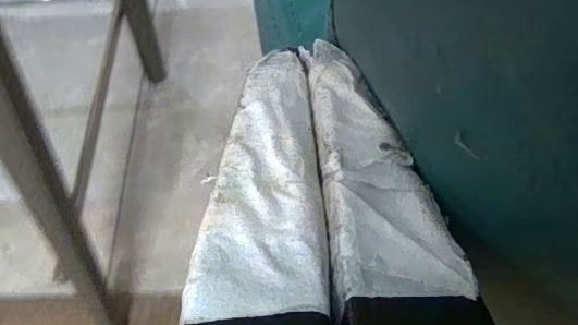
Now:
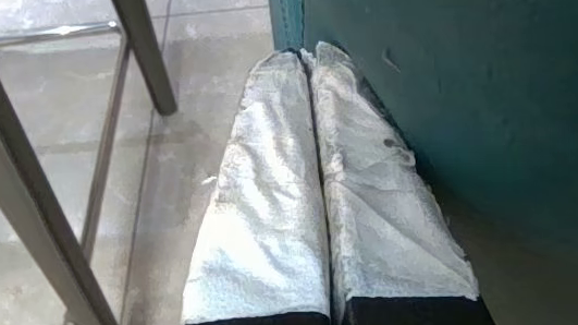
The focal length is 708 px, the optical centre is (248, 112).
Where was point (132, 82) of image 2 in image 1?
[123, 49]
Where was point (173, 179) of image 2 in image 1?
[161, 145]
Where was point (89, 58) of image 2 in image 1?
[80, 24]
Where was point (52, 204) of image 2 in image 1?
[48, 157]
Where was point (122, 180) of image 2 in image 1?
[110, 144]
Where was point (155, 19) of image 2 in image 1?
out of view
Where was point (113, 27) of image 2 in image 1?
out of view
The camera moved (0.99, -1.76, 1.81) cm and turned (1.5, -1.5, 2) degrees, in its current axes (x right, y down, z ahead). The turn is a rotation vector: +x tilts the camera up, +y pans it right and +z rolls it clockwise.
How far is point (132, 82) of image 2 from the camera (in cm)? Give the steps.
In image 1: (123, 49)
Lens distortion: small
Without the rotation = (123, 49) rotated by (-1.5, 1.5, -2) degrees = (140, 72)
Disparity in y = 72 - 82 = -10 px
Pixels from centre = 72 - 112 = -40 px
Depth = (focal length × move down - pixels from centre × move ahead) / disparity = (708 × (-1.76) - (-40) × 1.81) / (-10) = (-1246.08 - (-72.4)) / (-10) = -1173.68 / (-10) = 117.4 cm
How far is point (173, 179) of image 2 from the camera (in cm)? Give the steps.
In image 1: (161, 145)
Lens distortion: small
Without the rotation = (161, 145) rotated by (-1.5, 1.5, -2) degrees = (181, 166)
Disparity in y = 166 - 179 = -13 px
Pixels from centre = 166 - 112 = 54 px
Depth = (focal length × move down - pixels from centre × move ahead) / disparity = (708 × (-1.76) - 54 × 1.81) / (-13) = (-1246.08 - 97.74) / (-13) = -1343.82 / (-13) = 103.4 cm
